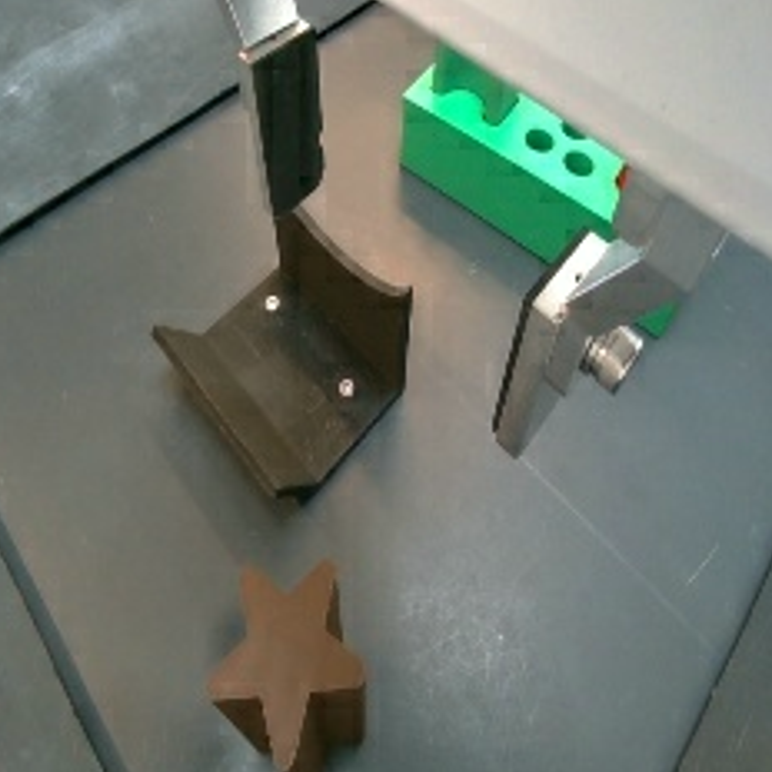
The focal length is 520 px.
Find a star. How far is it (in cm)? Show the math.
Location: (291, 687)
Opposite edges: (211, 680), (364, 680)
Apparent span = 364 - 211 = 153 px
Physical span ~ 5.2 cm
Depth = focal length * physical span / apparent span = 520 * 5.2 / 153 = 17.7 cm
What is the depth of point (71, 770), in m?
0.233
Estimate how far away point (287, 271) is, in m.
0.376
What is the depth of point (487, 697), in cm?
26.6
